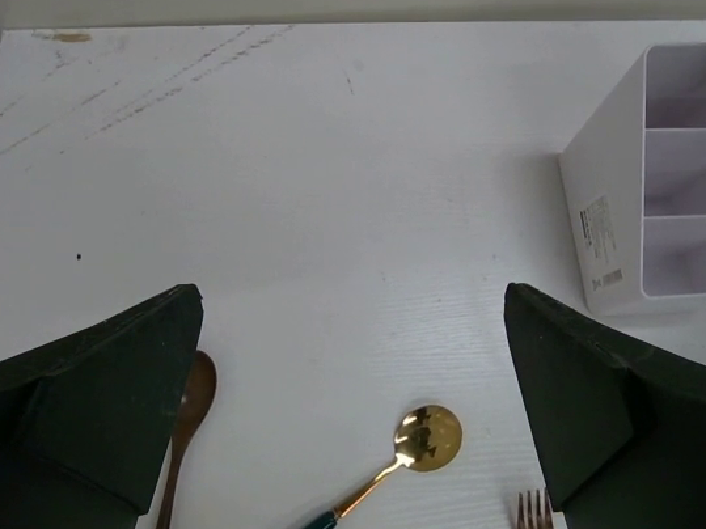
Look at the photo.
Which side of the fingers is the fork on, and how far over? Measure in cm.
Right: 11.9 centimetres.
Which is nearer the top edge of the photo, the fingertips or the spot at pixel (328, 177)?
The spot at pixel (328, 177).
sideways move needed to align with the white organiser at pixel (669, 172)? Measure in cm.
Right: 22.7 centimetres.
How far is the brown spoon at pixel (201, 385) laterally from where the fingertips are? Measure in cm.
Left: 10.7 centimetres.
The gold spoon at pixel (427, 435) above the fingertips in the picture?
No.
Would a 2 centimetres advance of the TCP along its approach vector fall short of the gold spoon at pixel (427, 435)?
Yes.
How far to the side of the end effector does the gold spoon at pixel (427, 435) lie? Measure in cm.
Right: 4.6 centimetres.
